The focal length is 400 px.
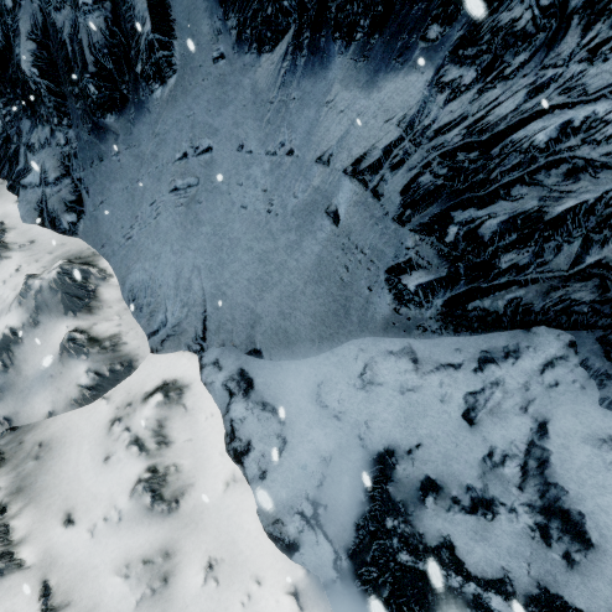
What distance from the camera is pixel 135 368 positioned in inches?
178

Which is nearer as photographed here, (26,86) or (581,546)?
(581,546)

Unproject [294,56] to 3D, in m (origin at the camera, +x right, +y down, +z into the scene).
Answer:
(-0.14, -2.76, 4.44)

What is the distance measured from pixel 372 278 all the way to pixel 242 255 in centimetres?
149

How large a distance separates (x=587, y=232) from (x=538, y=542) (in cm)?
217

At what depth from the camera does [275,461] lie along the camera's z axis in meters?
3.74

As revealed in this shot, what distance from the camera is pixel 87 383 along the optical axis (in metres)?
4.31

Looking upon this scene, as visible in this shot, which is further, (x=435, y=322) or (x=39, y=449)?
(x=39, y=449)

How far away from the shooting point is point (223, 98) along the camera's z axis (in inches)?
191

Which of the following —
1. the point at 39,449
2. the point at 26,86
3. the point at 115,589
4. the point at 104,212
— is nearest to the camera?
the point at 115,589

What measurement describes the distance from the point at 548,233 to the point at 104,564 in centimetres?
452

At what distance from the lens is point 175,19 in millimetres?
5180

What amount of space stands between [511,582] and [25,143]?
312 inches

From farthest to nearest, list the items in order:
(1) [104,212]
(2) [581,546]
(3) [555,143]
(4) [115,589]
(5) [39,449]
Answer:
1. (1) [104,212]
2. (5) [39,449]
3. (4) [115,589]
4. (3) [555,143]
5. (2) [581,546]

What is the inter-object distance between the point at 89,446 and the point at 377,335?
3167 millimetres

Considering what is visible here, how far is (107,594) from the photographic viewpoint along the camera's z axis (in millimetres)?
3225

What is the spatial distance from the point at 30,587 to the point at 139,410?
165 centimetres

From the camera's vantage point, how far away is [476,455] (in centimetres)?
309

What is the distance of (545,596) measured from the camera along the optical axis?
8.38ft

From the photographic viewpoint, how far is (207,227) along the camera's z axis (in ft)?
15.2

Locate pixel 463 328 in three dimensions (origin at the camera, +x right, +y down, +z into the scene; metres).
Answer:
(1.38, 0.21, 3.54)

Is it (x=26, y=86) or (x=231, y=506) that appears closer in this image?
(x=231, y=506)

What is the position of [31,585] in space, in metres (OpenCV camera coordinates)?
(-2.35, 2.39, 3.25)
